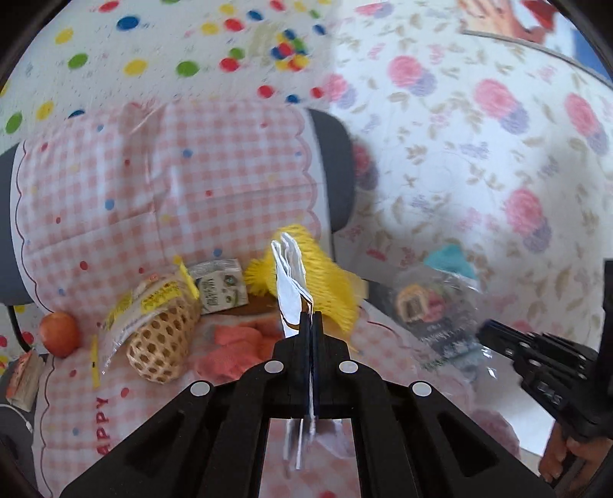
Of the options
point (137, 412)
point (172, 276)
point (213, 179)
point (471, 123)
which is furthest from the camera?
point (471, 123)

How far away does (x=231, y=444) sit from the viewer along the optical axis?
0.135 ft

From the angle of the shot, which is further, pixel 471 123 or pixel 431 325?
pixel 471 123

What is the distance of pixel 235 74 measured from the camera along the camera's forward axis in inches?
16.40

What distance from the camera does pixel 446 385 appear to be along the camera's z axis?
9.39 inches

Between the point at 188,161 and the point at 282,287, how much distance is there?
273 mm

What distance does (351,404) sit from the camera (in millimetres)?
64

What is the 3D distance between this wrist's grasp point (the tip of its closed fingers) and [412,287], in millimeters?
129

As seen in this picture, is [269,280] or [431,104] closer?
[269,280]

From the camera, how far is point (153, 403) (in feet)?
0.591

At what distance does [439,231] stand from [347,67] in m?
0.584

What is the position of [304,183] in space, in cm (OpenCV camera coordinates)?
(-0.7, -14.0, 41.2)

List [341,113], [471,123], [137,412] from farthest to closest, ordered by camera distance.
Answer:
[341,113] → [471,123] → [137,412]

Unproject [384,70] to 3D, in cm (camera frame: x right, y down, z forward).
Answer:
(21.7, -55.1, 48.9)

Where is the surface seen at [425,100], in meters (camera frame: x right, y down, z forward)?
(0.301, -0.416, 0.452)

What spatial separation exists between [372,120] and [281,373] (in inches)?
27.69

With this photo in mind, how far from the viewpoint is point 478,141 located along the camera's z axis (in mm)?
395

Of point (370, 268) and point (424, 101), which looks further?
point (370, 268)

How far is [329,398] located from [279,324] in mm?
233

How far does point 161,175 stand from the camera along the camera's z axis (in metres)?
0.266

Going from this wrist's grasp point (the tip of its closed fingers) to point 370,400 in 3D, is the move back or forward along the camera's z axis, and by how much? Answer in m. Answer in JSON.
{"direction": "back", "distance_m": 0.072}

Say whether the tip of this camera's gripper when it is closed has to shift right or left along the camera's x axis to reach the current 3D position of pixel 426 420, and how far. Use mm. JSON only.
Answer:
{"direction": "right", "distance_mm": 33}

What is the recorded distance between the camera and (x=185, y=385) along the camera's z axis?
218mm

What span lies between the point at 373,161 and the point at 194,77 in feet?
1.729

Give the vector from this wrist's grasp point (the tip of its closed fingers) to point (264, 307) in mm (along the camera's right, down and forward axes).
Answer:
(-72, 39, 243)

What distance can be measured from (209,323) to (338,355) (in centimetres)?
29.0

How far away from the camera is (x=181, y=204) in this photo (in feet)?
0.963
